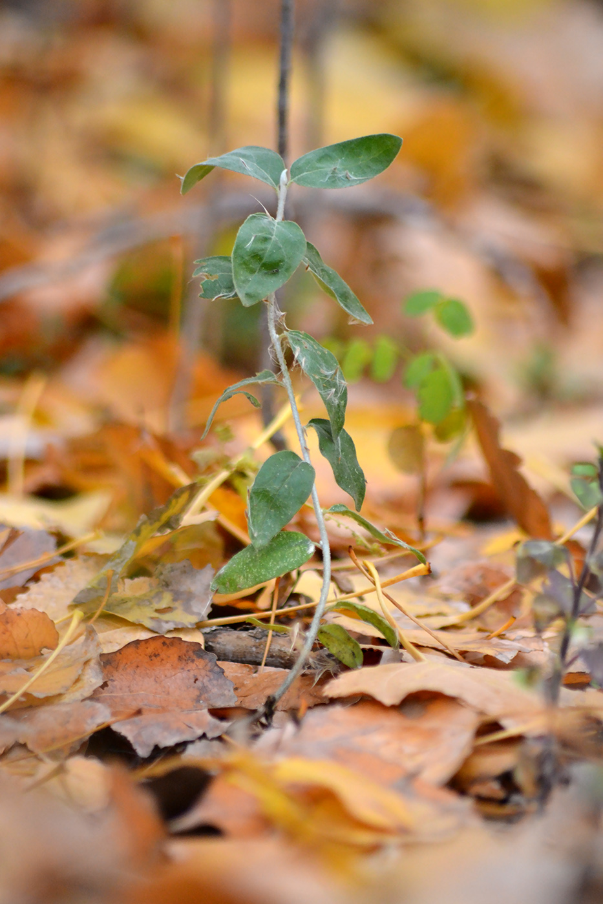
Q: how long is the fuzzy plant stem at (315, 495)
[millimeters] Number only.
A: 149
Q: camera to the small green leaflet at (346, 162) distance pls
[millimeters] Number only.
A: 308
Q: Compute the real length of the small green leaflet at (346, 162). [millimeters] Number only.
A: 32
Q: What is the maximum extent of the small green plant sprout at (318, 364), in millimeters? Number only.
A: 150
